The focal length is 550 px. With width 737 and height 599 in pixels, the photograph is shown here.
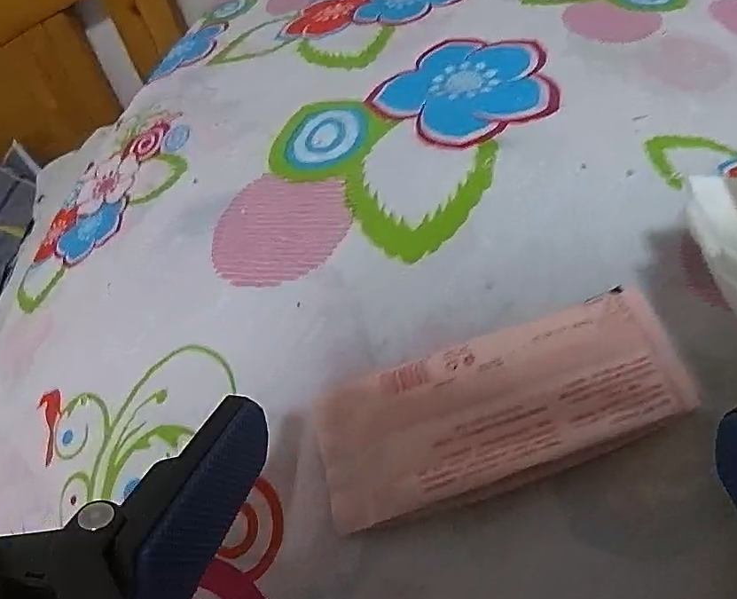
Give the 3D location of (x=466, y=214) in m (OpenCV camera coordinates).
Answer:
(0.032, -0.028, 0.179)

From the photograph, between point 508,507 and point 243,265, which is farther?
point 243,265

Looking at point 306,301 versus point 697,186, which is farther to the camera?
point 306,301

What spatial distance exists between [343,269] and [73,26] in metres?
0.708

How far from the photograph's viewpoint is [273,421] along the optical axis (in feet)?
0.497

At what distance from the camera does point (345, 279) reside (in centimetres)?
17.6

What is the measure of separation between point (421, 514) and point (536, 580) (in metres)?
0.030

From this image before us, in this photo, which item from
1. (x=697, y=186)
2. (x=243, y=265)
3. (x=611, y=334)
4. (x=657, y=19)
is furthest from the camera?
(x=657, y=19)

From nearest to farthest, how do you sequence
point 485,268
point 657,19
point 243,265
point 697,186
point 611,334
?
1. point 697,186
2. point 611,334
3. point 485,268
4. point 243,265
5. point 657,19

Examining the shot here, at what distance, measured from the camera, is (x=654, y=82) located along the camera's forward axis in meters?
0.198

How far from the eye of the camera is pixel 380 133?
0.723 feet

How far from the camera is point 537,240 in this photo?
16.4cm

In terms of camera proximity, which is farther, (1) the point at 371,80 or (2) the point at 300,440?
(1) the point at 371,80

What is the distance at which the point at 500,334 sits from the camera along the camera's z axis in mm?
136

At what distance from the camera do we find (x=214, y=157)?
245 millimetres

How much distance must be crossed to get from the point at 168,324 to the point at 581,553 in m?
0.149

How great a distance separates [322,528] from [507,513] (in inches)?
1.80

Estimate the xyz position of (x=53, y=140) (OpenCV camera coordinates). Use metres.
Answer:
(-0.529, -0.235, 0.761)

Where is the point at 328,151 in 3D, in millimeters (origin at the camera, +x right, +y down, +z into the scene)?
(-18, -61, 222)

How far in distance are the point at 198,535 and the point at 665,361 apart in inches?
4.40

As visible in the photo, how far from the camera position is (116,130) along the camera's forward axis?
0.303 metres

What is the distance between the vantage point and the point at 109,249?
0.226 m
